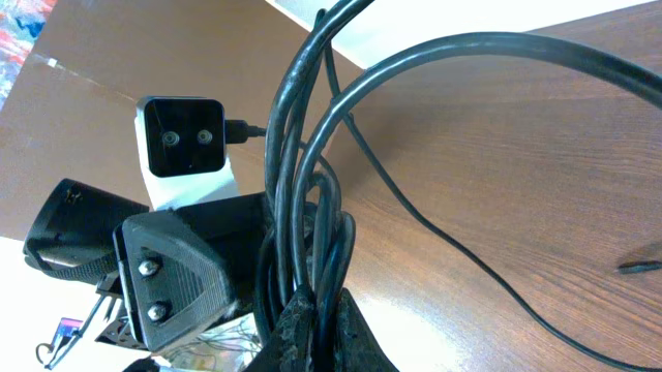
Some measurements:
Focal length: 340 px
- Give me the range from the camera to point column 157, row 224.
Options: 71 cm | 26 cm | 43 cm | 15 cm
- 15 cm
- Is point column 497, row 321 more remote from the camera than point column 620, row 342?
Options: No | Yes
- Yes
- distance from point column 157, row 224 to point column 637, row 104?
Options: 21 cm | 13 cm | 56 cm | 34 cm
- 56 cm
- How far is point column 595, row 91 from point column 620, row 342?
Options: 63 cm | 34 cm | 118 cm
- 34 cm
